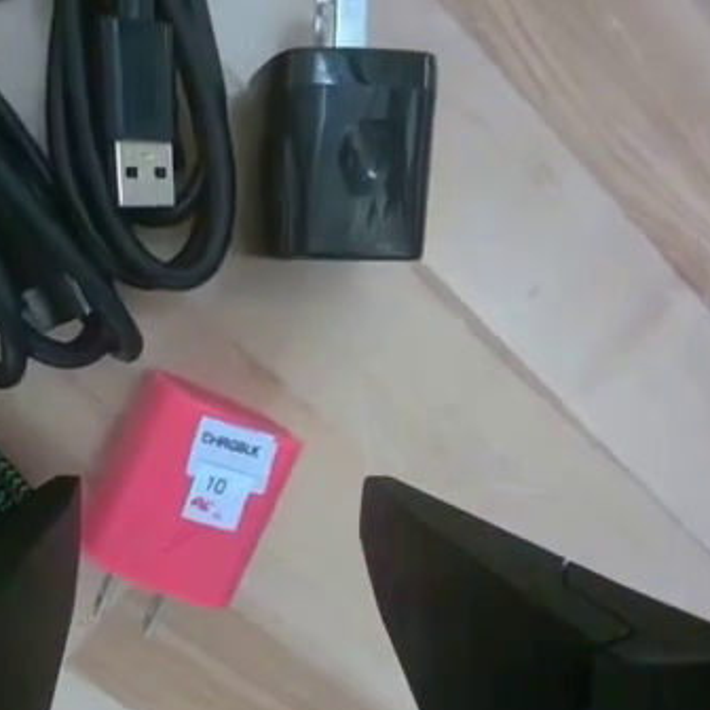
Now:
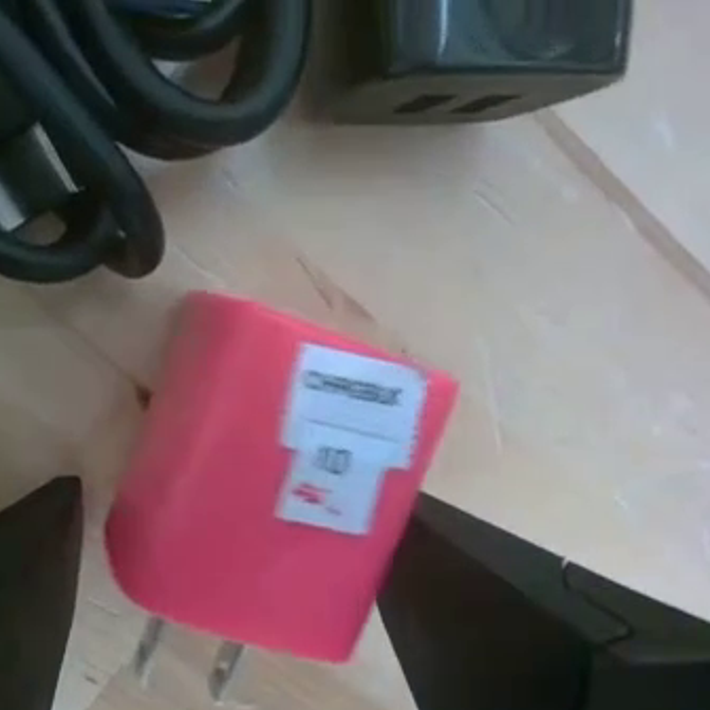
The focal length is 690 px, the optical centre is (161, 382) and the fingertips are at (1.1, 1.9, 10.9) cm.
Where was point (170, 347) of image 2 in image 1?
[142, 399]
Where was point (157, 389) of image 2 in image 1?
[123, 429]
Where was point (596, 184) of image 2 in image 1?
[441, 299]
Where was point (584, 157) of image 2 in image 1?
[433, 281]
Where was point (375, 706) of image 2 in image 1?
[258, 632]
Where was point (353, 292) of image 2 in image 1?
[270, 366]
